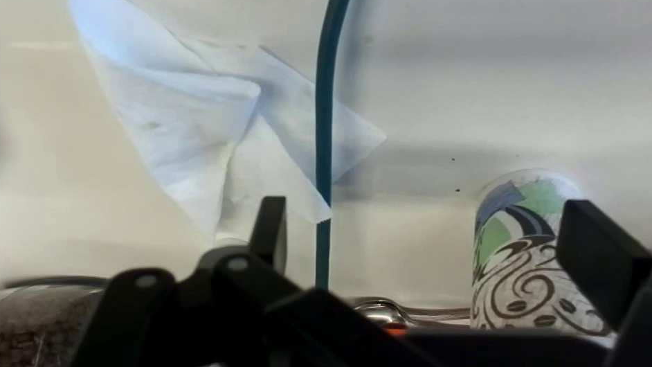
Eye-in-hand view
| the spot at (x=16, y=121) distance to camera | 0.319 meters |
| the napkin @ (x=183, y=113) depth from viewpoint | 0.277 meters |
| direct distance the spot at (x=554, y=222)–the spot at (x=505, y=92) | 0.069 meters |
